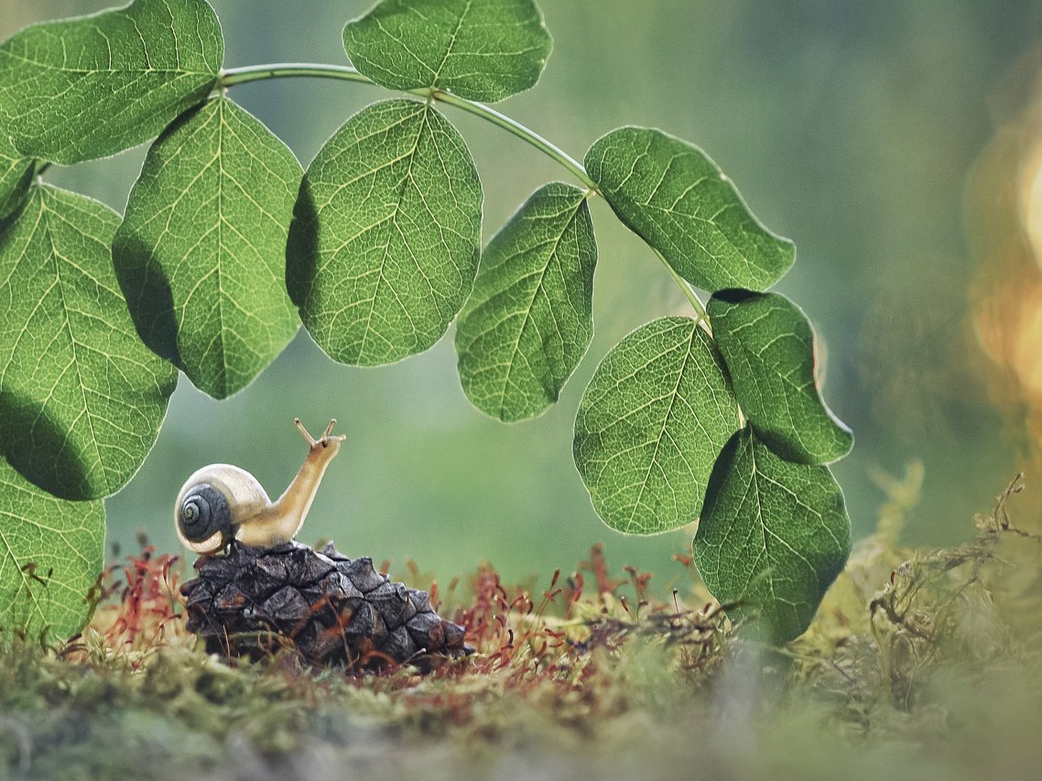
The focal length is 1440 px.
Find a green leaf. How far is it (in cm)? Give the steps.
Location: (58, 350)
Endpoints: (28, 194), (94, 498)
Apparent size = √((94 - 28)² + (498 - 194)²) = 311 px
Physical size ≈ 4.2 cm
Distance = focal length · physical size / apparent size = 1440 · 4.2 / 311 = 19.4 cm
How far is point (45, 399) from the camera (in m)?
0.194
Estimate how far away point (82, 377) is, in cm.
19.5
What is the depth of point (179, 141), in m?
0.192
